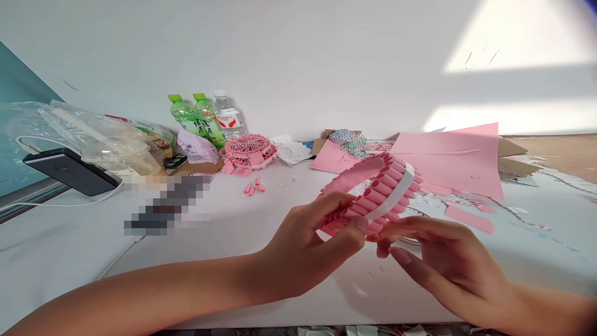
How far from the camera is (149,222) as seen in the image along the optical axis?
0.274 meters

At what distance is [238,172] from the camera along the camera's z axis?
0.390 meters

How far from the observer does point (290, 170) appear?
15.59 inches

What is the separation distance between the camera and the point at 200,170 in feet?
1.350

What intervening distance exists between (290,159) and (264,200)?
7.32 inches

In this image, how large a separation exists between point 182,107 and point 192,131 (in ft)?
0.296

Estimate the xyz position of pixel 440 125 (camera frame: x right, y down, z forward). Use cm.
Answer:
(53.2, -21.5, 54.0)

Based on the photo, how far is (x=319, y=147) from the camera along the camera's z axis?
1.587 feet

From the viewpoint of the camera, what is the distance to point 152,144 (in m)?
0.359

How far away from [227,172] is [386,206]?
0.376 meters

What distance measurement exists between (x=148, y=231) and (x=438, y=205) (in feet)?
1.776

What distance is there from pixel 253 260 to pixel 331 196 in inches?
3.54

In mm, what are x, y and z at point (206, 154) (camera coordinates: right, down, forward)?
(-228, -52, 388)

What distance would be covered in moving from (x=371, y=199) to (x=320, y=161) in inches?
12.41

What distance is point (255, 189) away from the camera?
332 mm

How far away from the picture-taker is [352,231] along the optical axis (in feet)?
0.317

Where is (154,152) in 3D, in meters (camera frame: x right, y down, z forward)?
(-0.342, -0.056, 0.367)

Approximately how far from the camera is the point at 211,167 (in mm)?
421
